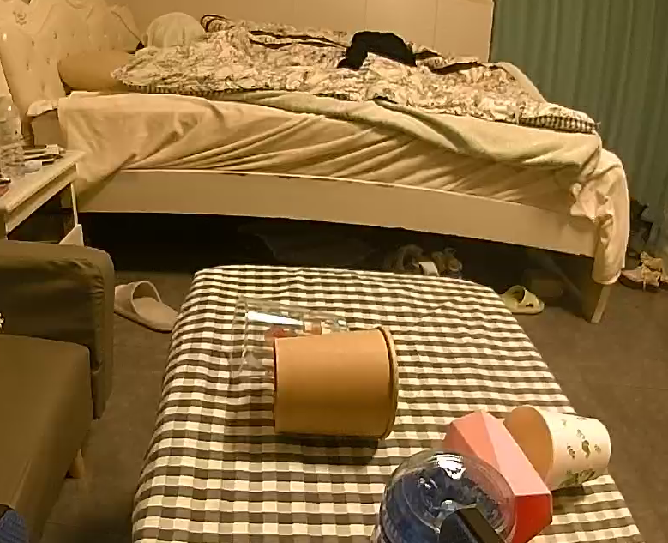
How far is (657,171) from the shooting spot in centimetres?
315.8

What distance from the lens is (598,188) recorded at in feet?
5.192

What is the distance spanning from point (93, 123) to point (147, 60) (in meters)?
0.337

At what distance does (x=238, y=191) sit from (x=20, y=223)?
2.127 feet

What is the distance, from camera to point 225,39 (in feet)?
5.647

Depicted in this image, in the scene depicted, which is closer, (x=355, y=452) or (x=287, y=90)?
(x=355, y=452)

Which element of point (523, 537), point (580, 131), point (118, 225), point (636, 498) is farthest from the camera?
point (118, 225)

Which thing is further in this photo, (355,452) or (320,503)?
(355,452)

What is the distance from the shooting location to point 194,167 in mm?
1495

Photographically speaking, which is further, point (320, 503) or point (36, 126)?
point (36, 126)

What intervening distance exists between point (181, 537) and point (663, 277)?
259.0 centimetres

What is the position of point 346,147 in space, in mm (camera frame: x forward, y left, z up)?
(1515, -43, 362)

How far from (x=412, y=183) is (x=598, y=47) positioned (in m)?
2.320

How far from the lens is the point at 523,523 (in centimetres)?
30.8

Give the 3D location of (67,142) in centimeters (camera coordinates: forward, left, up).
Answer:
(142.1, 77.8, 41.8)

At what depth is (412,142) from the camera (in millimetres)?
1520

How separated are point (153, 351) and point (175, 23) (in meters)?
1.394

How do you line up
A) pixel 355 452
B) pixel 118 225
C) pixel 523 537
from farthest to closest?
pixel 118 225 > pixel 355 452 > pixel 523 537

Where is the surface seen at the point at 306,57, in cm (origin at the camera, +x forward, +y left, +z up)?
(198.0, 7.7, 85.1)

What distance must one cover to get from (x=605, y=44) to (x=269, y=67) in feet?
8.053

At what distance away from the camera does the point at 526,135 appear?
1.541 m

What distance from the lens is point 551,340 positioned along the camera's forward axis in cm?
164.1

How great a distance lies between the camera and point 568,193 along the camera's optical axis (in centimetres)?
158.6
